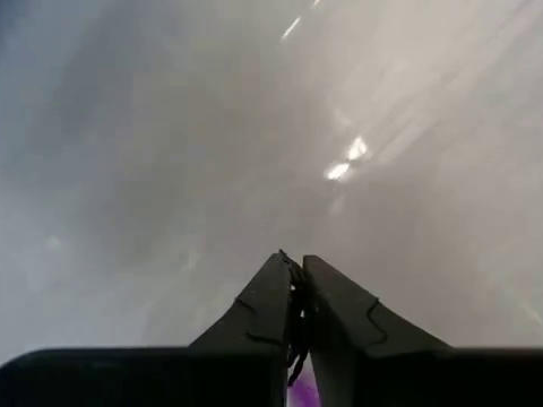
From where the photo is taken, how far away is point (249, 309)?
0.071m

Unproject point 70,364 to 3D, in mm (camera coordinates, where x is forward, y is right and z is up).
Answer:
(34, -19, -16)

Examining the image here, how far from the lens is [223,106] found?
4.82 inches

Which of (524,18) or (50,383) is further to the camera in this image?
(524,18)

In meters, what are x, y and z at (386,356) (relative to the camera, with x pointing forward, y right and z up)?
(0.051, 0.016, -0.021)

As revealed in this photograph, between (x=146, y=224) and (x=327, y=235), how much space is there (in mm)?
64

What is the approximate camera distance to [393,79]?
124 mm

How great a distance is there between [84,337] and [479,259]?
0.148 metres

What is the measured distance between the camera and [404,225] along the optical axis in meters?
0.132

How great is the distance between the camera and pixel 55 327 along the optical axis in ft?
0.429

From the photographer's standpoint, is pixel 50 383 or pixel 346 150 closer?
pixel 50 383

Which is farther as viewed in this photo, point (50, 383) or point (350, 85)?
point (350, 85)

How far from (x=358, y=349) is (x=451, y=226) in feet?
0.302

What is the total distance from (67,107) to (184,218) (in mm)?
53

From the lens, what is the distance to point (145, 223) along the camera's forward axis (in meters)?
0.127

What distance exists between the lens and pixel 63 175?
123 millimetres

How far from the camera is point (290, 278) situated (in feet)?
0.290

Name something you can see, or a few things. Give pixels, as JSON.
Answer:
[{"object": "thin black trinket", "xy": [294, 331]}]
